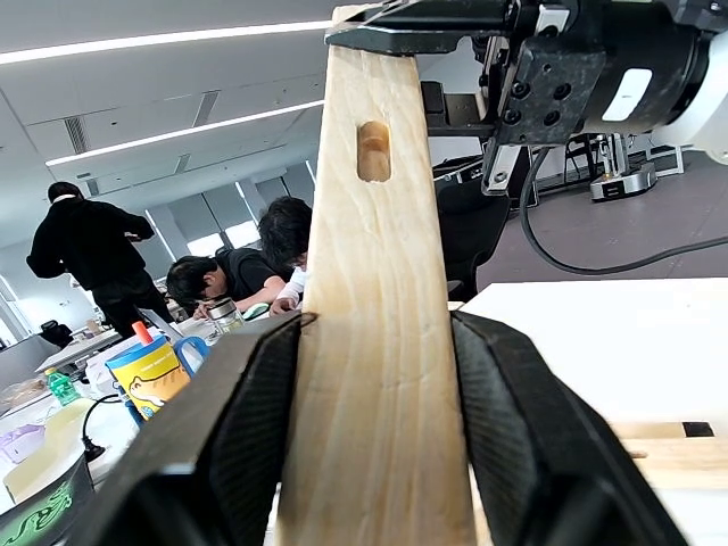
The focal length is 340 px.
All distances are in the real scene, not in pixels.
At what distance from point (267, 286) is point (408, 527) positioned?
1477 mm

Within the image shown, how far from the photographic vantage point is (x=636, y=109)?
0.167 m

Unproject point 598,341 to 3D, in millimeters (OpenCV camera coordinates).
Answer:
(295, 57, 449)

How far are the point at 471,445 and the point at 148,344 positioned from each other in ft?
1.874

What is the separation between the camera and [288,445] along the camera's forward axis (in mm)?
76

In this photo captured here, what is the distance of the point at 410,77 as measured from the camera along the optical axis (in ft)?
0.437

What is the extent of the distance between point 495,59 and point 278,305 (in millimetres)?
1127

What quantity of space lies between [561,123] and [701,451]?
0.292 meters

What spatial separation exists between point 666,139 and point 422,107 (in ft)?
0.492

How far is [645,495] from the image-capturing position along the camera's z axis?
4.5cm

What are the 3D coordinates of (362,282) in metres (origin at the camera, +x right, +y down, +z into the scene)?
(-0.003, -0.004, 0.095)

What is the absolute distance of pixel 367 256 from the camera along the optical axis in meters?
0.099

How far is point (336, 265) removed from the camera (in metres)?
0.097

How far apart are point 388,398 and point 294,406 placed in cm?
2.2

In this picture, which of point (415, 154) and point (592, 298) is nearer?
point (415, 154)

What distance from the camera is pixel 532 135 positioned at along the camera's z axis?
16.9 cm

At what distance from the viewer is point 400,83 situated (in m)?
0.130

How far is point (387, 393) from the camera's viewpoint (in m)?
0.081

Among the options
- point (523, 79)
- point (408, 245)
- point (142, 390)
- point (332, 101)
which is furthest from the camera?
point (142, 390)

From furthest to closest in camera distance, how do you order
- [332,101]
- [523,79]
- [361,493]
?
[523,79] > [332,101] > [361,493]

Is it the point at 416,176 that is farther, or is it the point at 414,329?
the point at 416,176

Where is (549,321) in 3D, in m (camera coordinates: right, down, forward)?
(0.278, 0.036, 0.538)
